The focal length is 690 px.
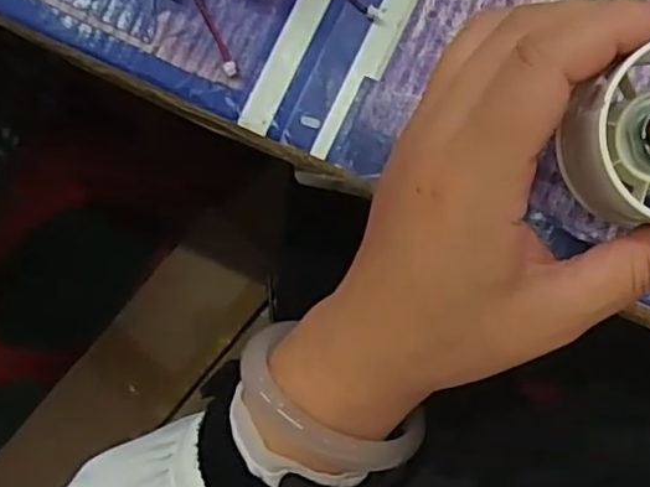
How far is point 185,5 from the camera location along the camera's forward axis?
0.298 meters

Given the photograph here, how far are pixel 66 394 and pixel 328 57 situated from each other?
26.31 inches

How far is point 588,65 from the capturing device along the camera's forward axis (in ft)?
0.553

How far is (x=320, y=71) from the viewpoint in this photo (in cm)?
28.1

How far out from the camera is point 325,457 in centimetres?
23.9

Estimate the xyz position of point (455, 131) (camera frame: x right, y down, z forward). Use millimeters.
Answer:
(36, -31, 187)

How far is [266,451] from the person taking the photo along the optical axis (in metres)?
0.237

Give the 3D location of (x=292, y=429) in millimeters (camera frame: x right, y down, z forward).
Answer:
(-9, 62, 240)

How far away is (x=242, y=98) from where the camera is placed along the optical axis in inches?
11.35

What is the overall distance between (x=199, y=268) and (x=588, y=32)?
2.385ft

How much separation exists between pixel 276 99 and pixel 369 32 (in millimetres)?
46

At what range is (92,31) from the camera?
0.305m

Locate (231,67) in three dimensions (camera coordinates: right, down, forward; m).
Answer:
(-0.034, -0.070, 0.289)

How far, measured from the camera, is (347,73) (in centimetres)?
27.9

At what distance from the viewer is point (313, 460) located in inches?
9.37
